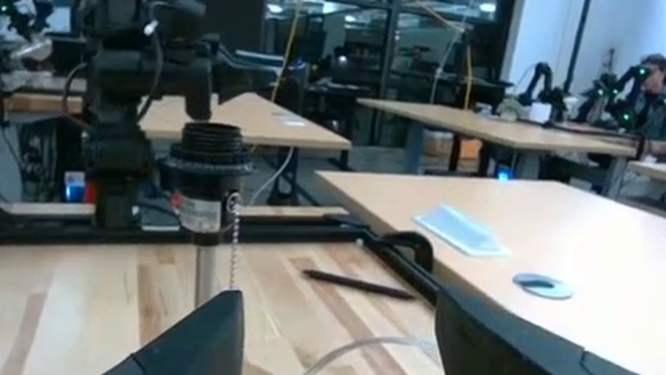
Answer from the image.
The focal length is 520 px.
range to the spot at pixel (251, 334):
49.6 cm.
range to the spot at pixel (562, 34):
546.4 cm.
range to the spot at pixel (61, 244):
64.3 cm.
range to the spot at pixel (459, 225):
86.3 cm.
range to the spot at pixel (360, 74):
515.2 cm.
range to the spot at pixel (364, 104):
393.4 cm.
